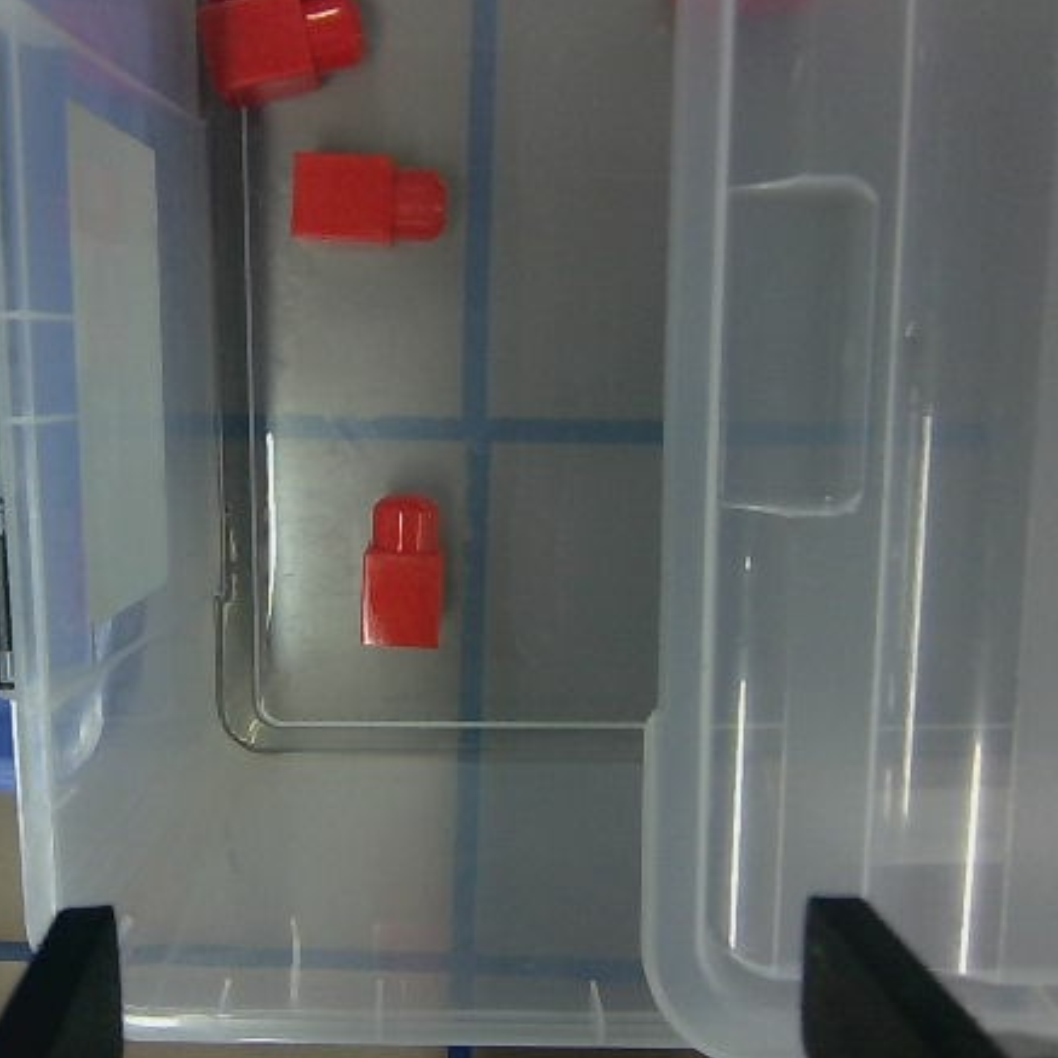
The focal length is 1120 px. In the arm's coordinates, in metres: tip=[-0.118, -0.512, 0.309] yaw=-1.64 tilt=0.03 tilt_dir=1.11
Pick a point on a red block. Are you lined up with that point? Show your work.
Red block: pixel (405, 572)
Where the gripper would land: (425, 600)
Error right in the picture ≈ -0.008 m
Error up in the picture ≈ 0.011 m
Picture right, in the arm's axes = (cos(yaw), sin(yaw)) = (cos(-1.64), sin(-1.64)) = (-0.069, -0.998)
Picture up, in the arm's axes = (-sin(yaw), cos(yaw)) = (0.998, -0.069)
Move = error right · picture right + error up · picture up = -0.008 · (-0.069, -0.998) + 0.011 · (0.998, -0.069) = (0.012, 0.007) m
Goal = tip + move = (-0.118, -0.512) + (0.012, 0.007) = (-0.106, -0.505) m
Distance to move = √(0.012² + 0.007²) = 0.014 m
Lined up (within 0.02 m)? 0.014 < 0.02, so yes
